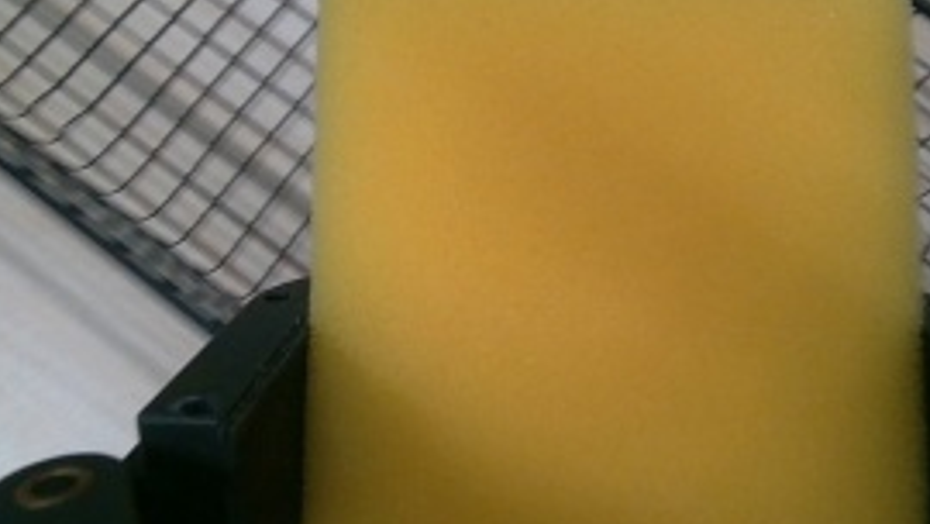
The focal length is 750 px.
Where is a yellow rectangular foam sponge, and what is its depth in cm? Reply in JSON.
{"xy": [618, 463], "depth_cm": 7.8}
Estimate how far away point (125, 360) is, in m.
0.218
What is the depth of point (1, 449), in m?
0.213
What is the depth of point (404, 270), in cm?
7.9
